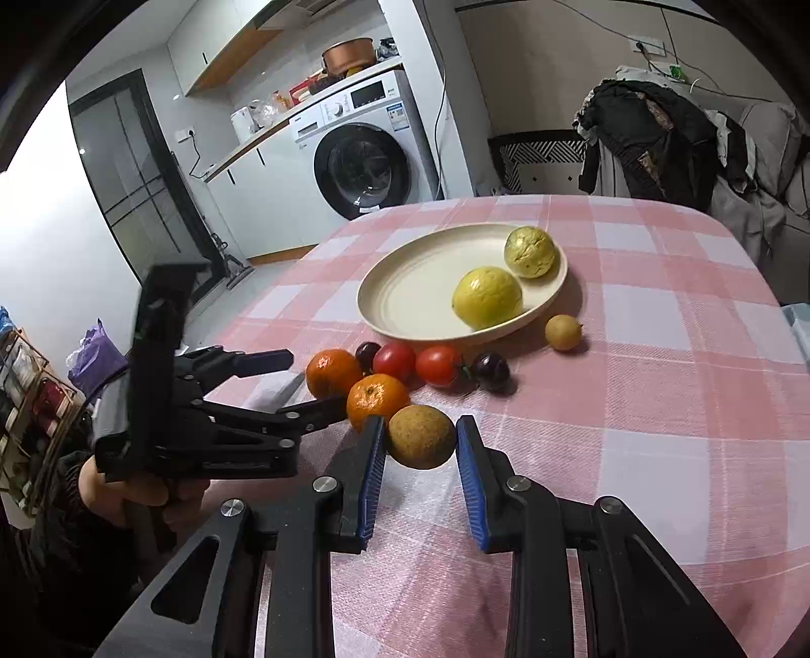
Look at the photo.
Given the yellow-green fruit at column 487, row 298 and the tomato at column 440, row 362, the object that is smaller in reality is the tomato.
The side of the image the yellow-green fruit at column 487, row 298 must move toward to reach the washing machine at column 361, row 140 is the left.
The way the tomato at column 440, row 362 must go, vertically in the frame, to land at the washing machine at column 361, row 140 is up.
